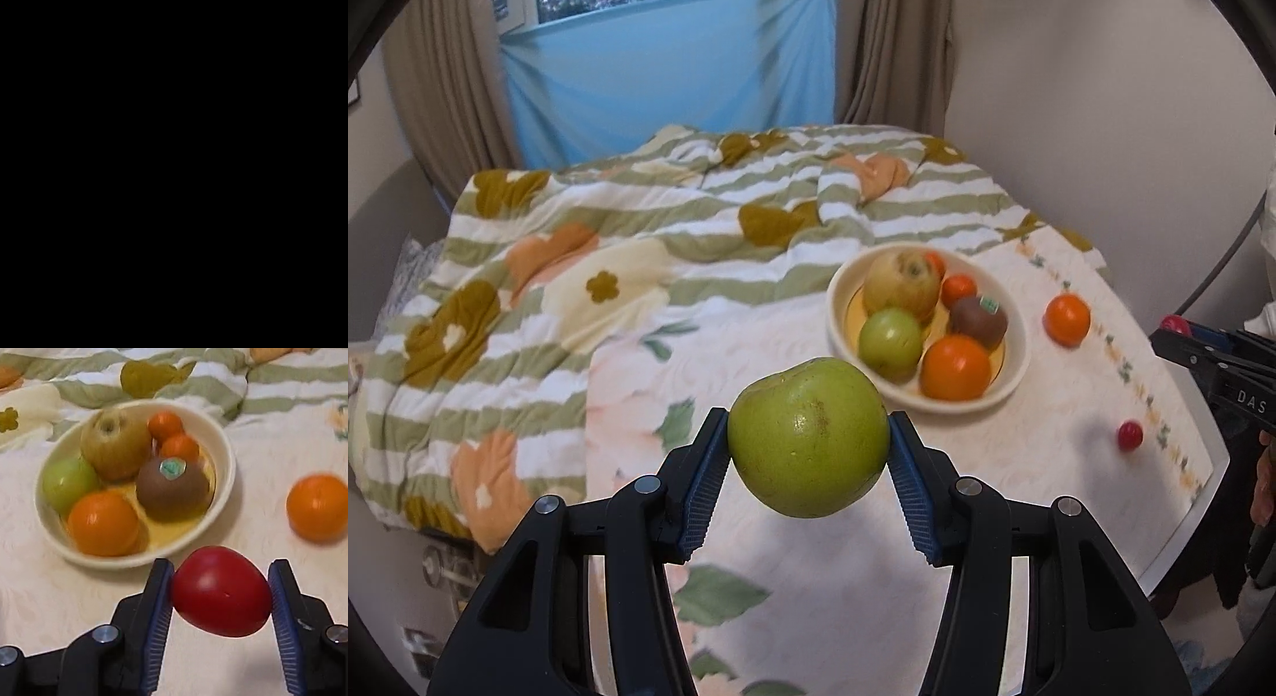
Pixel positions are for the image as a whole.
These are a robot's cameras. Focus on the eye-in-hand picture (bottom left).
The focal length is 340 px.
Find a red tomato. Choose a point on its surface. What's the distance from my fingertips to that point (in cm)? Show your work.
Where the fingertips would meet: at (222, 578), depth ≈ 12.9 cm
Red tomato: at (220, 593), depth ≈ 10.1 cm
Forward = object depth − fingertip depth = 10.1 − 12.9 = -2.8 cm
Right of the fingertips ≈ -0.1 cm
Down from the fingertips ≈ -0.3 cm
Straight-line distance = √(forward² + right² + down²) = √((-2.8)² + (-0.1)² + (-0.3)²) = 2.8 cm
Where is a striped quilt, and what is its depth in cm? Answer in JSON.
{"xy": [162, 349], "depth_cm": 87.1}
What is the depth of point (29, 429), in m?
0.693
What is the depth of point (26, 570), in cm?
28.0
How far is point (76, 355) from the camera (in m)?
0.835
